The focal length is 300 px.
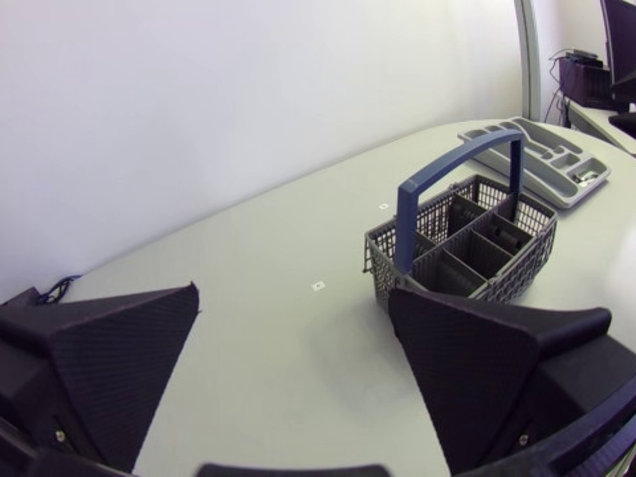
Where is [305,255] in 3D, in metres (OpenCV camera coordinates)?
(-0.022, 0.029, 0.532)

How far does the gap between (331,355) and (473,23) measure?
1192 millimetres

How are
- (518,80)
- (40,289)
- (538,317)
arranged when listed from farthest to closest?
1. (518,80)
2. (40,289)
3. (538,317)

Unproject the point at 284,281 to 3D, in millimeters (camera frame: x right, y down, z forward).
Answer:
(-55, 71, 490)

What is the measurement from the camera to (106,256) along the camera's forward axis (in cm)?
64.5

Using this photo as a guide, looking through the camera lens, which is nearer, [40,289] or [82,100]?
[82,100]

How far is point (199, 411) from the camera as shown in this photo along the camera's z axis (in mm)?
318

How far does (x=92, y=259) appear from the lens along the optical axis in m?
0.63

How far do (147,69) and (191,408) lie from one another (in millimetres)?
651

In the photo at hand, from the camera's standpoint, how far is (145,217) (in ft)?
2.15

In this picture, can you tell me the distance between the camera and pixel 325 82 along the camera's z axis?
70.5cm

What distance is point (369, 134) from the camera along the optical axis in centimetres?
83.5

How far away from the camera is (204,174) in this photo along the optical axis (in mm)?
678

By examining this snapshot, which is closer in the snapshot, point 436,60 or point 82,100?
point 82,100

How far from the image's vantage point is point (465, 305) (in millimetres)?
68

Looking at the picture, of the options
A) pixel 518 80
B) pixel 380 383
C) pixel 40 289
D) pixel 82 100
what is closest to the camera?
pixel 380 383

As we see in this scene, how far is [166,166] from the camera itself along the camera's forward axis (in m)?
0.62

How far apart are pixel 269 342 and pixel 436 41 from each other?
0.99m

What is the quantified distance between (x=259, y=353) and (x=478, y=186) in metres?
0.40

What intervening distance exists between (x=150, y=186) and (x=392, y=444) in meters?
0.69

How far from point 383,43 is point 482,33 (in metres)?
0.53

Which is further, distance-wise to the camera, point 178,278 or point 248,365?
point 178,278

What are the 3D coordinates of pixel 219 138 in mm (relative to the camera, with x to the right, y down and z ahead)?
(-232, -236, 655)
